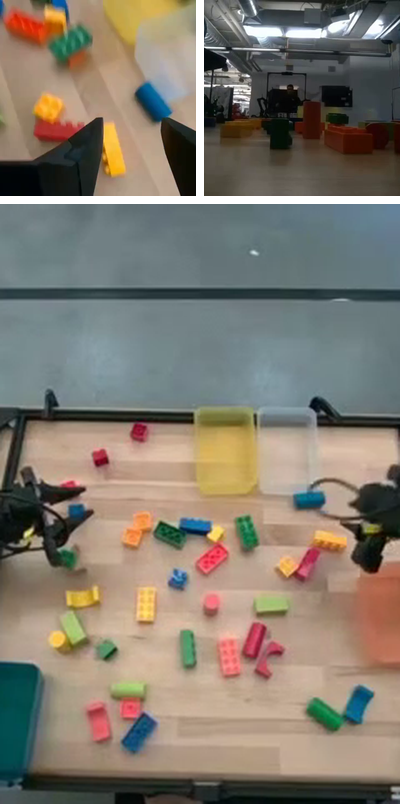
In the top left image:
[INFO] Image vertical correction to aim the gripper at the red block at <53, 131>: down
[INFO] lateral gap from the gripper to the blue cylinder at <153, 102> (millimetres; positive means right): 45
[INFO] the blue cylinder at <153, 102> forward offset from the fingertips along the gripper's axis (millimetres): 151
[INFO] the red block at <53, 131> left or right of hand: left
